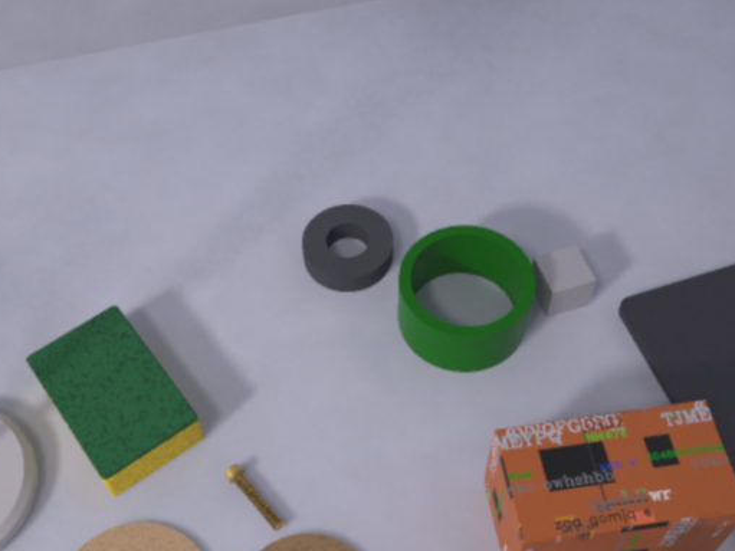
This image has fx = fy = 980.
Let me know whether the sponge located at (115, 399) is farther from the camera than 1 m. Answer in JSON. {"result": false}
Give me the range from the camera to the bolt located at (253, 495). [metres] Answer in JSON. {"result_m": 0.62}
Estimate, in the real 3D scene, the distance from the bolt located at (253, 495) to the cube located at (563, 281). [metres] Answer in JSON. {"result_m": 0.26}
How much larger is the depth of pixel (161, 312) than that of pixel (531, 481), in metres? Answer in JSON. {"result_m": 0.16}
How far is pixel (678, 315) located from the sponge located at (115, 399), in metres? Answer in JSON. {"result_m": 0.39}
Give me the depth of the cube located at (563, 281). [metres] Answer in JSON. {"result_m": 0.69}
